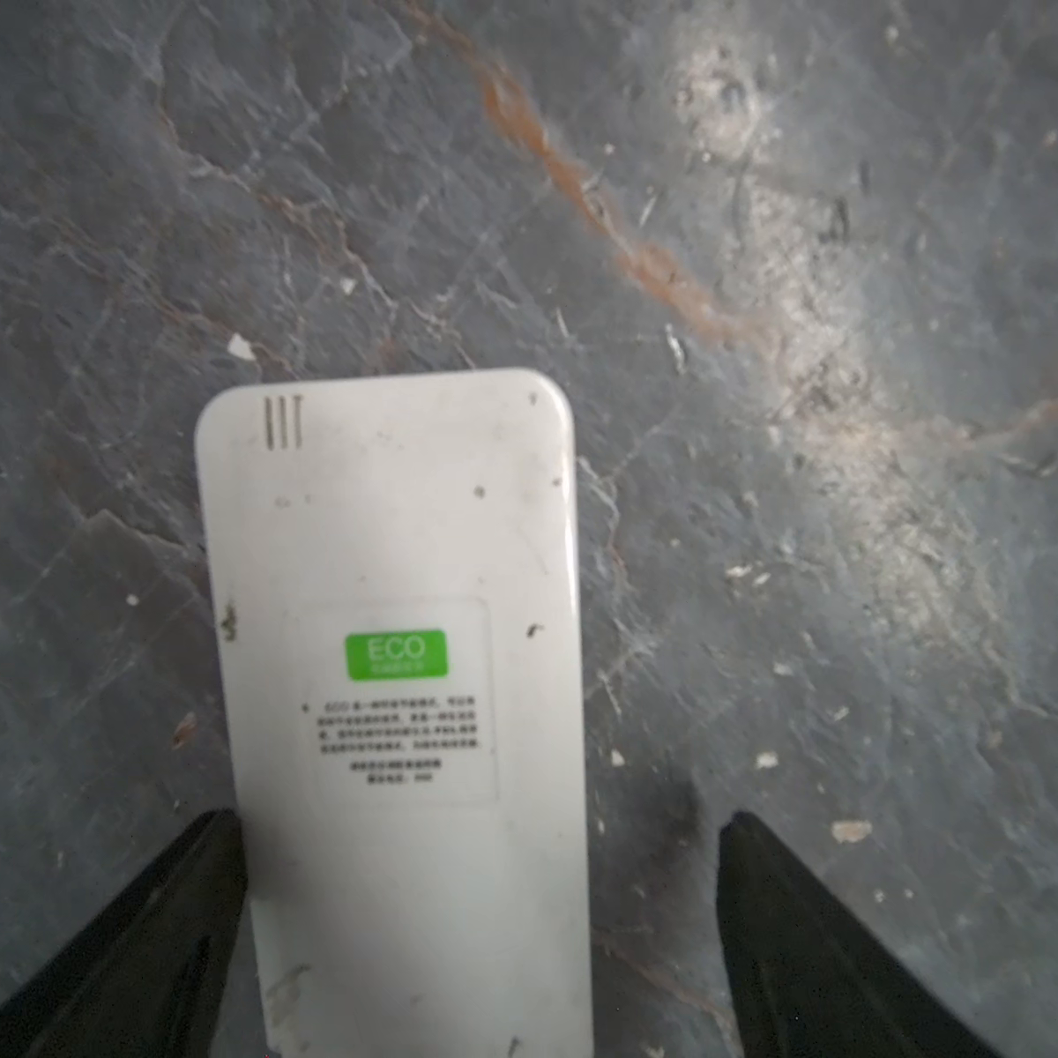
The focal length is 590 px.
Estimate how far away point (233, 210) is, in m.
0.10
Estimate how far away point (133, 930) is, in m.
0.07
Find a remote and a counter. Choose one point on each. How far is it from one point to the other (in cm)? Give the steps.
Remote: at (398, 642), depth ≈ 8.9 cm
Counter: at (904, 274), depth ≈ 9.1 cm
Offset in the image plane ≈ 9.3 cm
Depth offset = 9.1 - 8.9 = 0.2 cm
Distance = √(offset in the image plane² + depth offset²) = √(9.3² + 0.2²) = 9.3 cm
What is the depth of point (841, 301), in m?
0.09
